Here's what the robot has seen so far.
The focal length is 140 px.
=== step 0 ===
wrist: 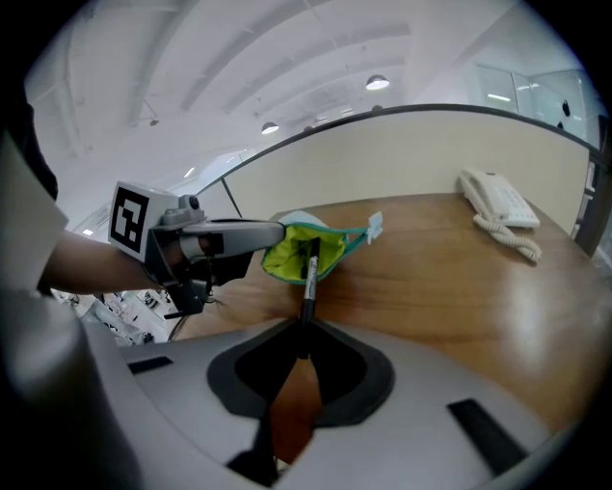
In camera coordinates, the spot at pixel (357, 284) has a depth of 20.5 cm.
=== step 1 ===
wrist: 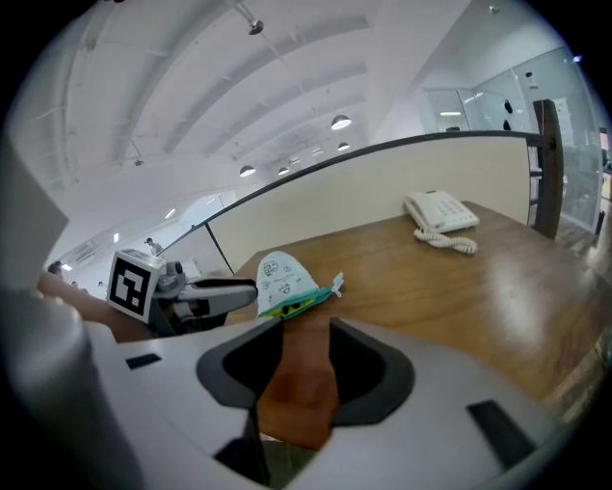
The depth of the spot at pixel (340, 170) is 49.9 cm.
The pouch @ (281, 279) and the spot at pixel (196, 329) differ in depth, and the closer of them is the spot at pixel (196, 329).
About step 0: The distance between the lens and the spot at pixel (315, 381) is 11.6 cm.
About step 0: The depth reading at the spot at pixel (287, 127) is 431.5 cm.
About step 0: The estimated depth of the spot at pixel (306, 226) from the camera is 16.3 cm.
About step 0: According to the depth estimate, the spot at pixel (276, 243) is 15.4 cm from the camera.
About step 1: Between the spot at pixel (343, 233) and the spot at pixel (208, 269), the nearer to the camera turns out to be the spot at pixel (343, 233).
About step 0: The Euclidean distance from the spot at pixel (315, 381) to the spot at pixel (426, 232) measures 31.4 cm.
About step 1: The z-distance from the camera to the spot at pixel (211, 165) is 385.7 cm.
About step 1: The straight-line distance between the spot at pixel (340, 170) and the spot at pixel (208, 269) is 105.6 cm.
